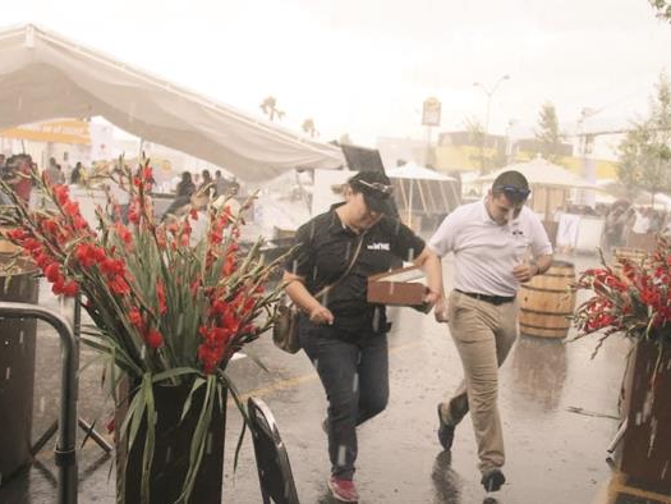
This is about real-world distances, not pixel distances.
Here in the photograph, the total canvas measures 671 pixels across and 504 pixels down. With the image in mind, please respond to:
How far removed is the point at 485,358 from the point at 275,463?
222 cm

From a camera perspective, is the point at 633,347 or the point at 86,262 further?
the point at 633,347

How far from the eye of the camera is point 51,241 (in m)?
2.60

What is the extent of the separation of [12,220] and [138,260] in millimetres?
429

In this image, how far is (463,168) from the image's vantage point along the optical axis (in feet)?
233

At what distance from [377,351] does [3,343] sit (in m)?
2.02

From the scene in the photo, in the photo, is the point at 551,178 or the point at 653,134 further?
the point at 653,134

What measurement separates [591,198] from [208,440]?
4166 cm

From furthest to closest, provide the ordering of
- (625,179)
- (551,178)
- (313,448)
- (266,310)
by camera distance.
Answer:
1. (625,179)
2. (551,178)
3. (313,448)
4. (266,310)

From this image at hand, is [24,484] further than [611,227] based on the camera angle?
No

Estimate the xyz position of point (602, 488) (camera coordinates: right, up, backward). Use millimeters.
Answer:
(1711, -1512, -4727)

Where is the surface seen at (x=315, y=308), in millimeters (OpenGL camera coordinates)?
(-108, -305, -4043)

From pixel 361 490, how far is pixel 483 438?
2.65 ft

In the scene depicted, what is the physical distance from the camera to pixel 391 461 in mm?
5038

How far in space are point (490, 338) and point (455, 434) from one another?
1.30 meters

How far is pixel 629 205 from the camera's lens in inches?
1219

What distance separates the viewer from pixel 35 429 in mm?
5219

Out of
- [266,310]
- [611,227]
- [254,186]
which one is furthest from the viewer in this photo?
[611,227]

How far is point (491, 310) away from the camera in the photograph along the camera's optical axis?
4.85 metres

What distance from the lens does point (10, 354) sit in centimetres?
408

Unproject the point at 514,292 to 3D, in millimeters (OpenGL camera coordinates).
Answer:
(1201, -270, -4982)

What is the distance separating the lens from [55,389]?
6233 mm

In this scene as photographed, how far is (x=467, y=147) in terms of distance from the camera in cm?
6907
